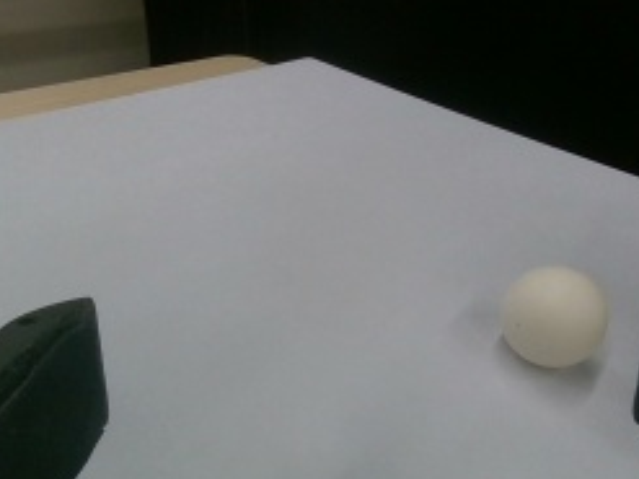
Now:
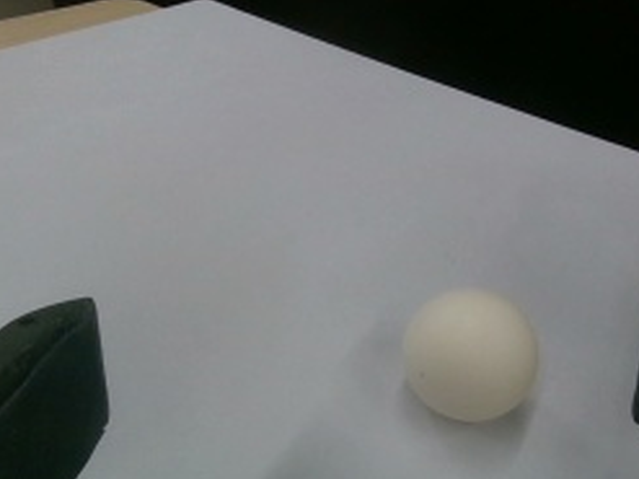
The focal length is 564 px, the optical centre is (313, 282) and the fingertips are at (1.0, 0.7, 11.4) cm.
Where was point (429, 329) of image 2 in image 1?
[525, 291]
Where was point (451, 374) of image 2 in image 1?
[541, 323]
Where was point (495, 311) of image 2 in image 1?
[578, 281]
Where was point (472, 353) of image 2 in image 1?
[558, 308]
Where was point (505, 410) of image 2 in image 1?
[581, 358]
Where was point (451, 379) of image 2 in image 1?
[541, 327]
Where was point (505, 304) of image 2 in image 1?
[586, 278]
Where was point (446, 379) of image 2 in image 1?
[537, 327]
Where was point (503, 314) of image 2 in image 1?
[583, 284]
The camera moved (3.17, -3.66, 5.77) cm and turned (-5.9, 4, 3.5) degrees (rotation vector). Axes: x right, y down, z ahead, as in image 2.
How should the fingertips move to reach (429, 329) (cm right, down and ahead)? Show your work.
In image 1: (525, 291)
Lens distortion: small
With the camera's turn undone = (525, 291) rotated by (5.9, -4, -3.5) degrees = (480, 222)
Parallax in y = 222 − 329 = -107 px
Pixels from centre = 222 − 282 = -60 px
Depth = (focal length × move down − pixels from centre × move ahead) ÷ parallax = (564 × (-3.66) − (-60) × 5.77) ÷ (-107) = (-2064.24 − (-346.2)) ÷ (-107) = -1718.04 ÷ (-107) = 16.1 cm
Right of the camera = (x − centre x) × depth ÷ focal length = (429 − 313) × 16.1 ÷ 564 = 3.3 cm
Down from the camera = (y − centre y) × depth ÷ focal length = (329 − 282) × 16.1 ÷ 564 = 1.3 cm
From the fingertips = (right, down, depth) − fingertips = (3.3, 1.3, 16.1) − (1.0, 0.7, 11.4) = (2.3, 0.6, 4.7) cm
If I closed now, would that point be between the fingertips? no
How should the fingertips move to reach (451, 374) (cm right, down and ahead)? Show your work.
In image 1: (541, 323)
Lens distortion: small
With the camera's turn undone = (541, 323) rotated by (5.9, -4, -3.5) degrees = (496, 252)
Parallax in y = 252 − 374 = -122 px
Pixels from centre = 252 − 282 = -30 px
Depth = (focal length × move down − pixels from centre × move ahead) ÷ parallax = (564 × (-3.66) − (-30) × 5.77) ÷ (-122) = (-2064.24 − (-173.1)) ÷ (-122) = -1891.14 ÷ (-122) = 15.5 cm
Right of the camera = (x − centre x) × depth ÷ focal length = (451 − 313) × 15.5 ÷ 564 = 3.8 cm
Down from the camera = (y − centre y) × depth ÷ focal length = (374 − 282) × 15.5 ÷ 564 = 2.5 cm
From the fingertips = (right, down, depth) − fingertips = (3.8, 2.5, 15.5) − (1.0, 0.7, 11.4) = (2.8, 1.8, 4.1) cm
If I closed now, would that point be between the fingertips? no
